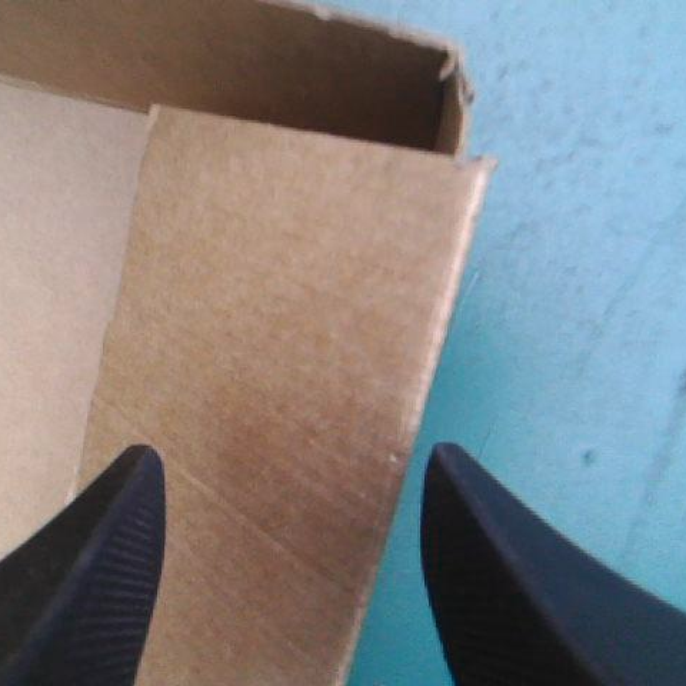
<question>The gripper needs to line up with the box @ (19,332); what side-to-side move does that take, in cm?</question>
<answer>9.8 centimetres to the left.</answer>
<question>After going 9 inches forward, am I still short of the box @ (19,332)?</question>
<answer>No.</answer>
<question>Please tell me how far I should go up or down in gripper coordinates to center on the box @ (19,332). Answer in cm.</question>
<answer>2.7 centimetres down.</answer>
